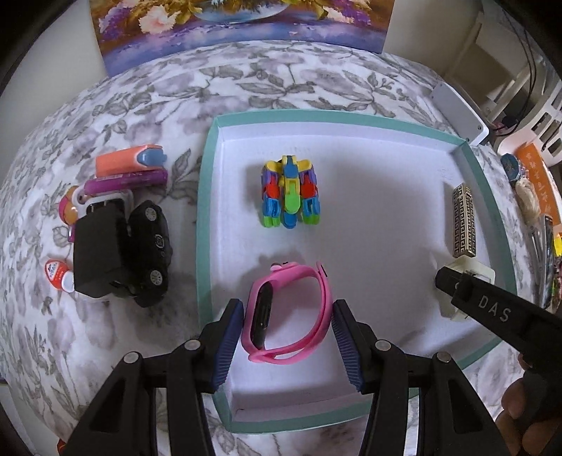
Q1. distance from camera to the teal-rimmed white tray near column 207, row 196?
1) 22.6 centimeters 2) 13.4 centimeters
A1. 2) 13.4 centimeters

Q2. What distance is there between the orange case near column 123, row 159 and the purple case near column 126, row 182?
1) 7.8 centimeters 2) 2.2 centimeters 3) 4.1 centimeters
A2. 2) 2.2 centimeters

Q3. Where along the depth axis is the multicoloured block toy near column 290, row 190, counting from the camera?
1) 6.1 centimeters 2) 12.3 centimeters
A3. 2) 12.3 centimeters

Q4. For the black box near column 98, row 256 and the purple case near column 126, row 182, which is farther from the camera?
1) the purple case 2) the black box
A4. 1) the purple case

Q5. Give me the range from the camera to the black toy car near column 151, row 252.
1) 5.7 centimeters 2) 24.8 centimeters 3) 11.9 centimeters 4) 2.8 centimeters
A5. 3) 11.9 centimeters

Q6. Is it the case that the point at column 372, row 132 lies farther from the camera than the orange case near column 123, row 159?
1) Yes 2) No
A6. 1) Yes

Q7. For this image, determine the depth of the point at column 223, row 194.
1) 15.9 centimeters 2) 29.7 centimeters 3) 8.6 centimeters
A7. 1) 15.9 centimeters

Q8. Which one is farther, camera-wise: the point at column 323, row 384 or the point at column 375, row 225?
1) the point at column 375, row 225 2) the point at column 323, row 384
A8. 1) the point at column 375, row 225

